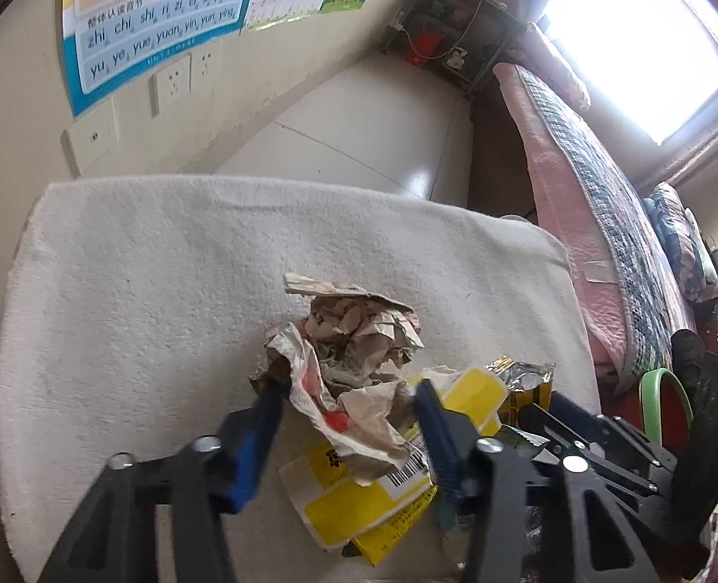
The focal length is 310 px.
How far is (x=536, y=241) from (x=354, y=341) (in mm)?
276

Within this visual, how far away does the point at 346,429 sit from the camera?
8.9 centimetres

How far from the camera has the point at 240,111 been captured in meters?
0.668

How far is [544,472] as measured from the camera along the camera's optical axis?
6.3 centimetres

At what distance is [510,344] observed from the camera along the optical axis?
22.5cm

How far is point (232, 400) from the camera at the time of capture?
0.135m

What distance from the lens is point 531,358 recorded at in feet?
0.755

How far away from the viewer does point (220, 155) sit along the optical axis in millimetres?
699

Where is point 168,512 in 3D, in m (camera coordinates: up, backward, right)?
(-0.107, -0.097, -0.093)

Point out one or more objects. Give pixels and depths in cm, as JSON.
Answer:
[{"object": "towel-covered table", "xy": [150, 274], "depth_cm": 14.2}, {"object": "bed", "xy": [597, 201], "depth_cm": 43.6}]

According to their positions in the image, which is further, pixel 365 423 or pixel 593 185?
pixel 593 185

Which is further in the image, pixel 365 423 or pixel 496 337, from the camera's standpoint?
pixel 496 337

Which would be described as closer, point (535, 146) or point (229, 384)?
point (229, 384)

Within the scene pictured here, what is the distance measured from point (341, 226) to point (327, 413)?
139 millimetres

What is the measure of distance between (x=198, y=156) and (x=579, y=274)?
0.810 metres

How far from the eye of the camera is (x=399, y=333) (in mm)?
127

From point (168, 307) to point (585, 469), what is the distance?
0.621ft

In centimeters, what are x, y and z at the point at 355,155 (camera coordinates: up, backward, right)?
(44.8, -93.6, -1.1)
